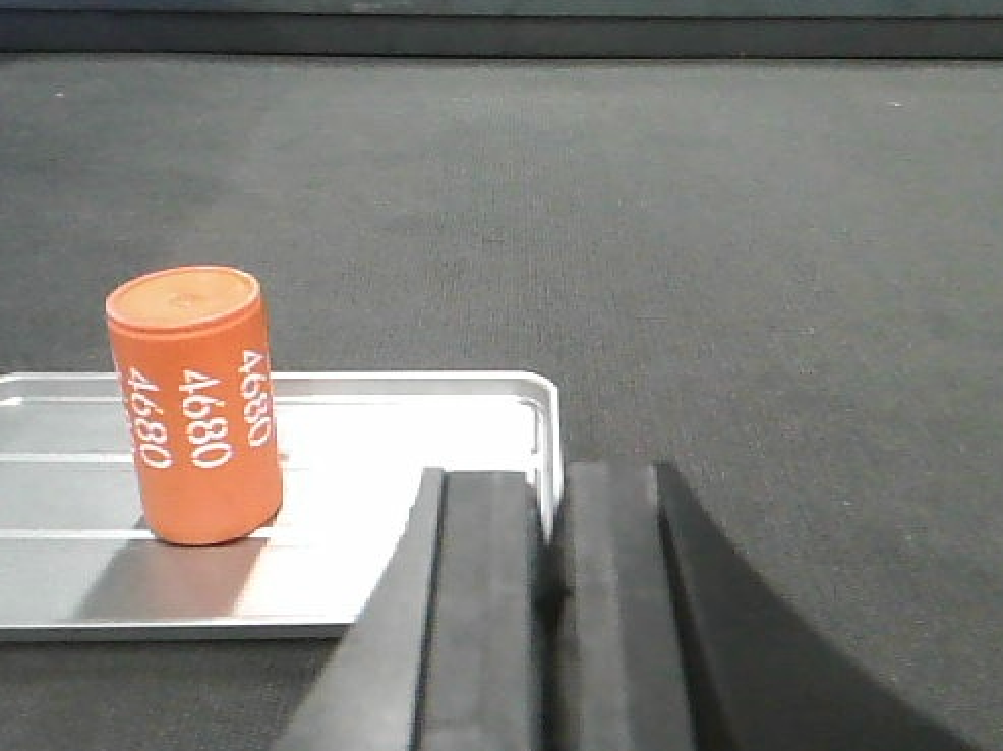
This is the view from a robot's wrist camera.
Suppose you trimmed away the left half of the picture. Would most of the orange capacitor remain?
no
Which side, right or left, should the arm veer to avoid clipping the orange capacitor?
right
